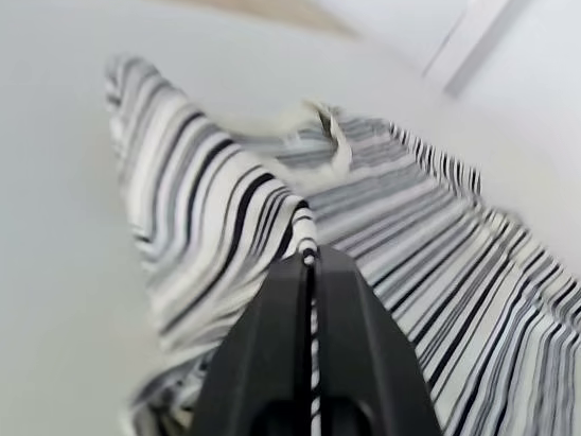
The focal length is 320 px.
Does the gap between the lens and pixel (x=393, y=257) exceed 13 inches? No.
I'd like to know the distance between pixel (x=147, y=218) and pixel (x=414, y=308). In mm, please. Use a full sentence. The Euclidean distance from pixel (x=147, y=218) to pixel (x=414, y=308) measures 161 millimeters.
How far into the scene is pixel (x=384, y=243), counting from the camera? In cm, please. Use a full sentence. From where the picture was taken, pixel (x=384, y=243) is about 23.1 centimeters away.
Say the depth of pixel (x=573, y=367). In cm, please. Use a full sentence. From where the picture was taken, pixel (x=573, y=367) is about 20.9 centimeters away.
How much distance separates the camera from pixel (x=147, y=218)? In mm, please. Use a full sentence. From the lens, pixel (x=147, y=218) is about 156 millimeters away.
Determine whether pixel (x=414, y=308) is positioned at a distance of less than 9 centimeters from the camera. No.
